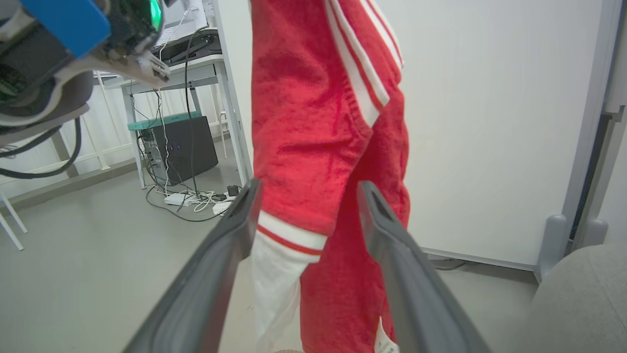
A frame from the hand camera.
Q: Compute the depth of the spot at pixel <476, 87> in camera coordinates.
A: approximately 556 millimetres
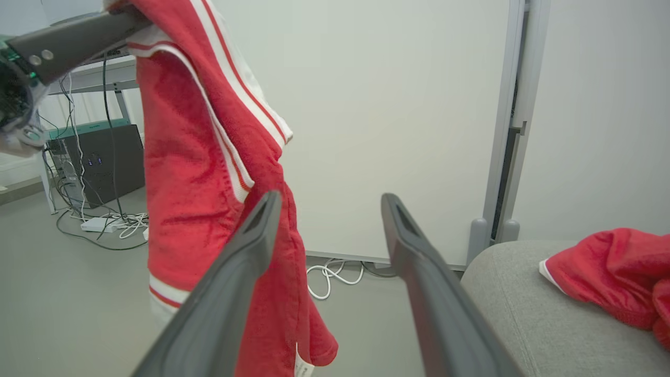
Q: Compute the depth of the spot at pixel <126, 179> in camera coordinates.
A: approximately 1857 millimetres
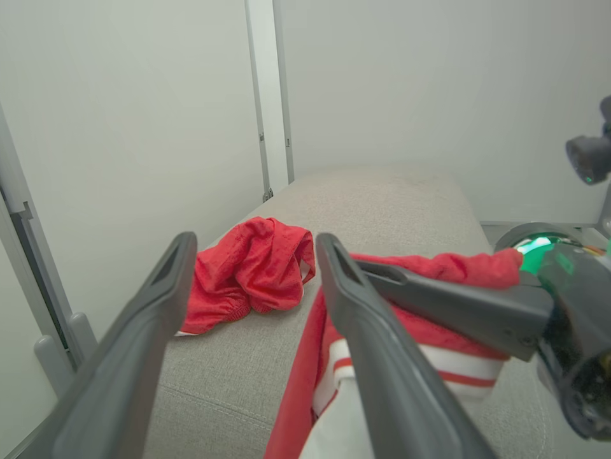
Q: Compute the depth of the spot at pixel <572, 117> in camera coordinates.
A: approximately 1013 millimetres
